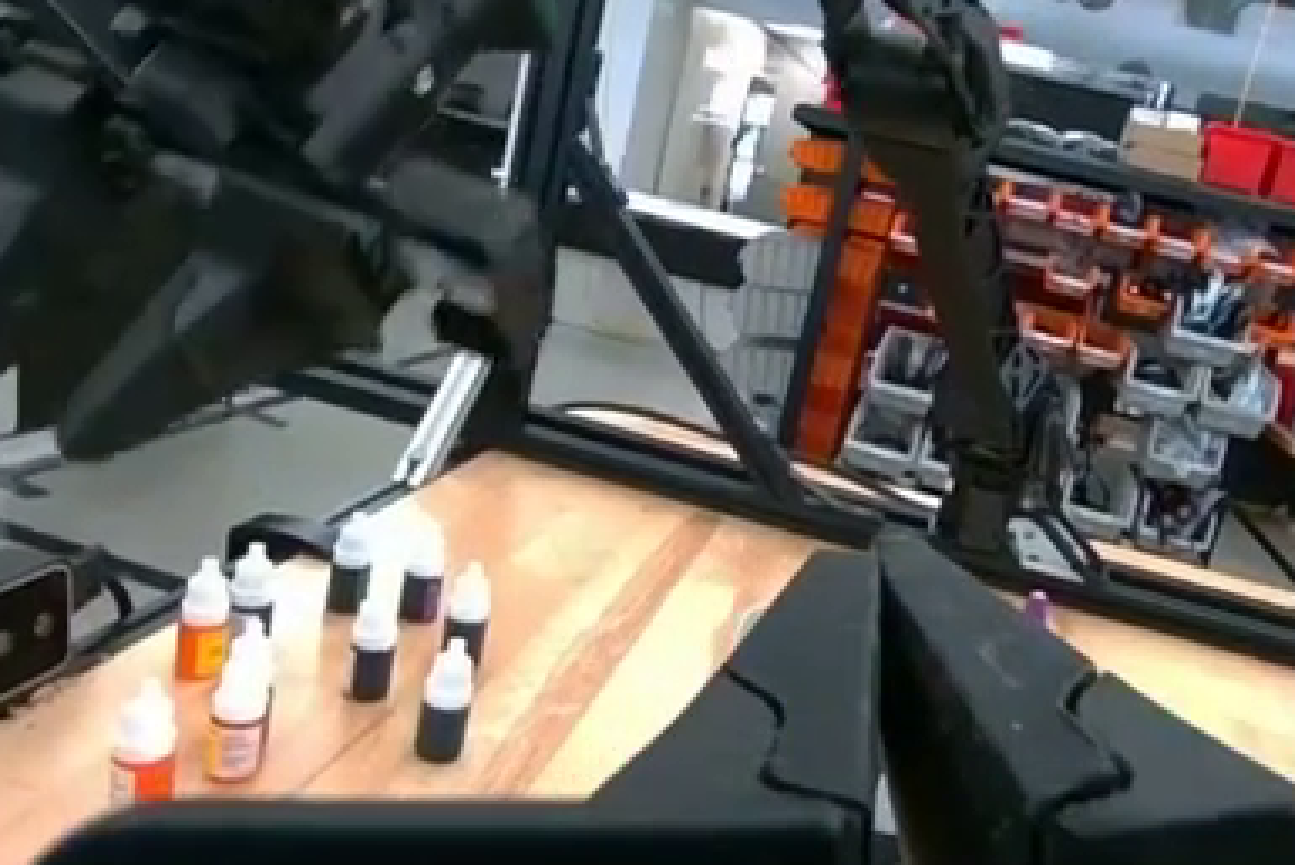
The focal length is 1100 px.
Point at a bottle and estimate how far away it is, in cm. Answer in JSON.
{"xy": [203, 617], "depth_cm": 43.9}
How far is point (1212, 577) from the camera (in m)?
0.839
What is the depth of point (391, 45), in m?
0.296
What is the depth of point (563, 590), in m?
0.601
